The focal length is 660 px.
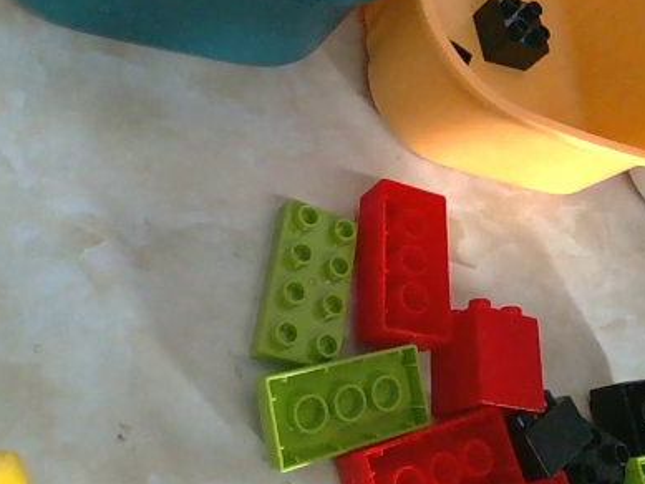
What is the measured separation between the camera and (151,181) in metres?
0.244

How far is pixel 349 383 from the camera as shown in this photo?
0.765 ft

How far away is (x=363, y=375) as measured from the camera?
23.9 centimetres

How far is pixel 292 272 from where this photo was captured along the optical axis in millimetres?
244

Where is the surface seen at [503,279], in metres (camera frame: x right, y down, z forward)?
(0.086, 0.018, 0.305)

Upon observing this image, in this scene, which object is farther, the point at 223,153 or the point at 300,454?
the point at 223,153

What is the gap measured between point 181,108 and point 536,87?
0.680ft

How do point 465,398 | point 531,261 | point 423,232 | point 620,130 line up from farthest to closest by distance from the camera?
point 620,130 → point 531,261 → point 423,232 → point 465,398

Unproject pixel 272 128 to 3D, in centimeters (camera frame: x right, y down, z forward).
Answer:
(-2.1, -4.8, 27.8)

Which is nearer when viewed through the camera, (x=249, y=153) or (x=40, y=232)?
(x=40, y=232)

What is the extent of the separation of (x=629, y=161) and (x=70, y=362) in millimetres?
241

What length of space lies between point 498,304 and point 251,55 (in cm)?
15.5

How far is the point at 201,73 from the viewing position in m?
0.272

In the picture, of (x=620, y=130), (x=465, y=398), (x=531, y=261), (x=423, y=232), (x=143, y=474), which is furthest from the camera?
(x=620, y=130)

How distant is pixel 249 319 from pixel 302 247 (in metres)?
0.033

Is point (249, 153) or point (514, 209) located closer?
point (249, 153)

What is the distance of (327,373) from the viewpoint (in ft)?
0.760

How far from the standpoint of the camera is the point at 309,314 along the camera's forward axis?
9.48 inches

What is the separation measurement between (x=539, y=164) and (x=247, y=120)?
13.1cm

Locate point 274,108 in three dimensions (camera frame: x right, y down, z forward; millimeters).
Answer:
(-20, -57, 282)

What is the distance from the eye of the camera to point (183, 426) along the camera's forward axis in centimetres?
21.7

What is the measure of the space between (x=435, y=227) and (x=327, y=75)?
0.298ft

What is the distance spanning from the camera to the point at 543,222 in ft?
1.088
